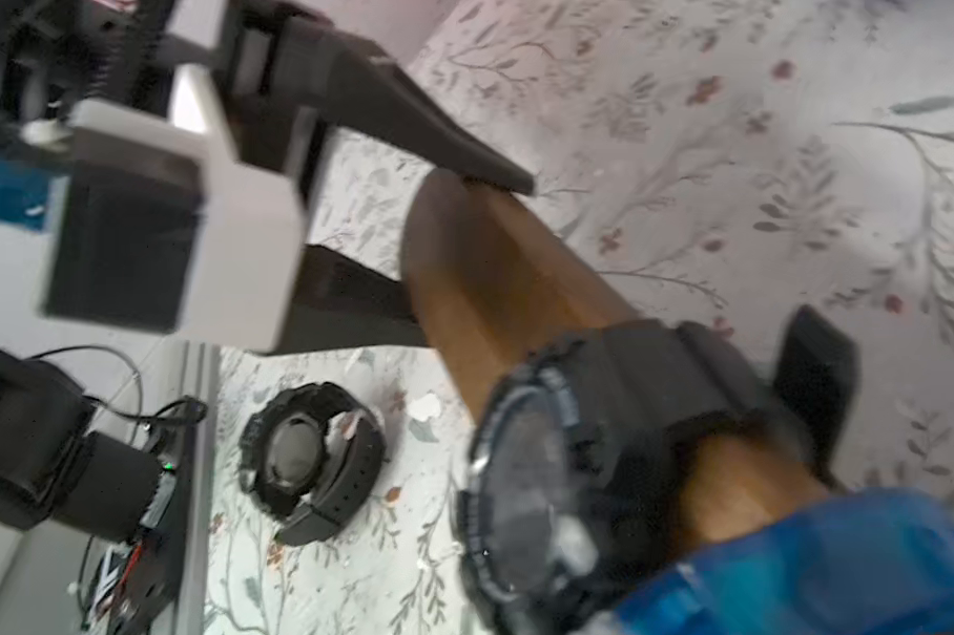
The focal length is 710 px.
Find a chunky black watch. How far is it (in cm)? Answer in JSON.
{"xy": [313, 446], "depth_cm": 38.4}
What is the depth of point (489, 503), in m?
0.127
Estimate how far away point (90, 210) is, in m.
0.126
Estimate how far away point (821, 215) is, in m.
0.244
